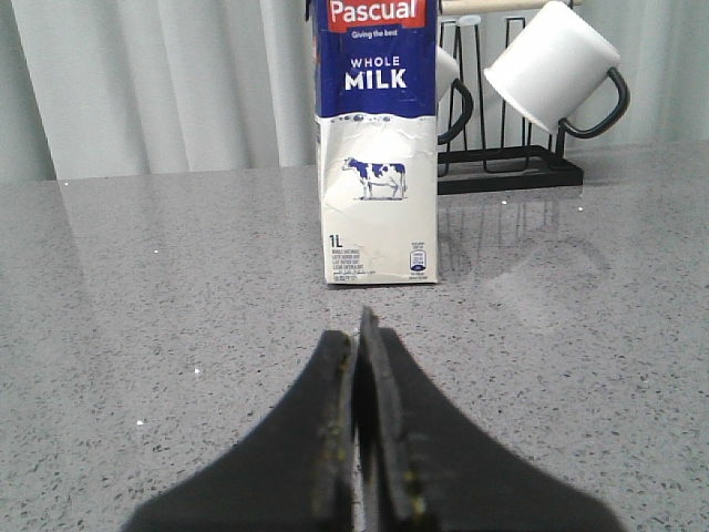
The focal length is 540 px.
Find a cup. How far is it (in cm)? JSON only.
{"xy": [557, 61], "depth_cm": 48.0}
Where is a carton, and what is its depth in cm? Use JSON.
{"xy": [374, 47], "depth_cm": 30.8}
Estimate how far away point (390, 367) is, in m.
0.09
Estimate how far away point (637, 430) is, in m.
0.23
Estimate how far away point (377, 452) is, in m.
0.08
